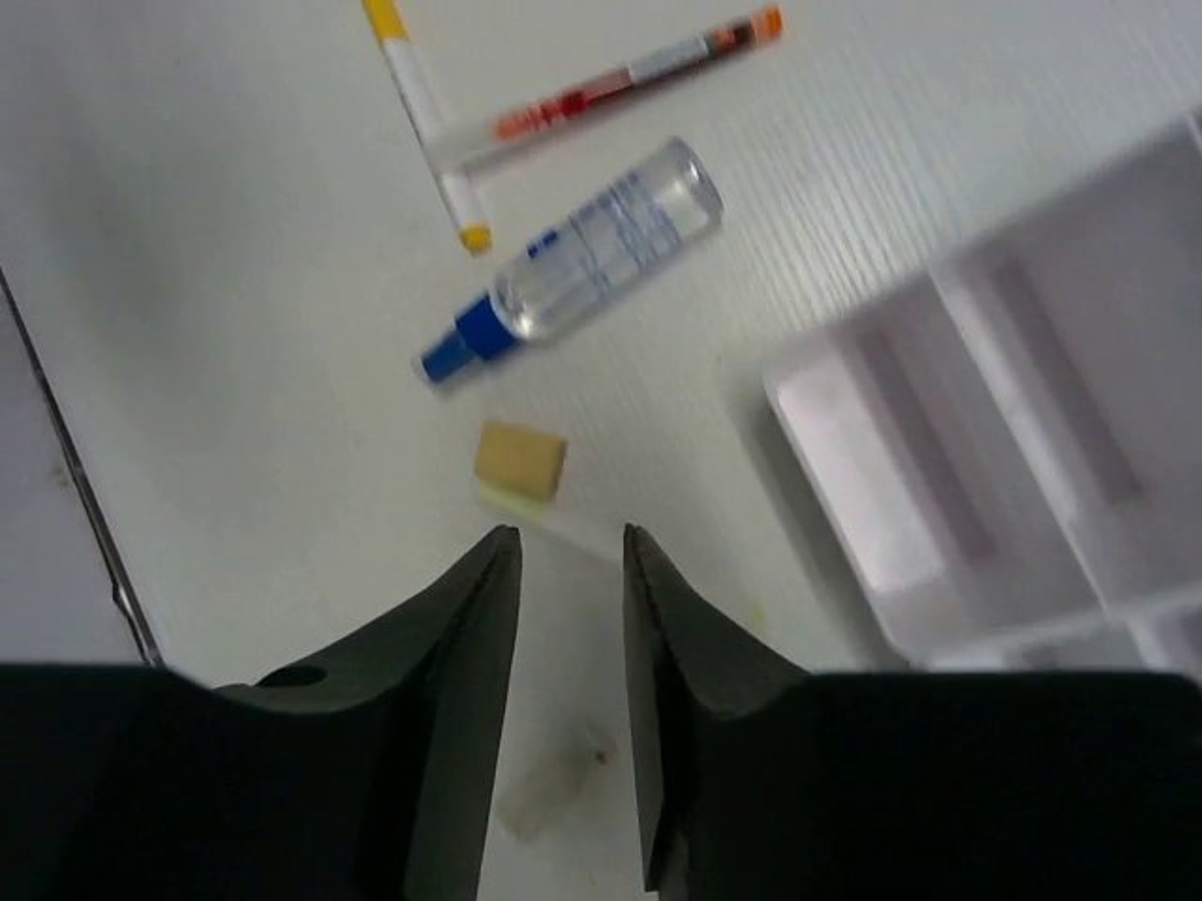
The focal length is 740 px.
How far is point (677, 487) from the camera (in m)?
0.286
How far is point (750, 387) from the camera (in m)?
0.278
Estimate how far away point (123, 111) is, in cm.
33.8
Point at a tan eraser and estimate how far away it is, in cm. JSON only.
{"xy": [519, 458], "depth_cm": 28.7}
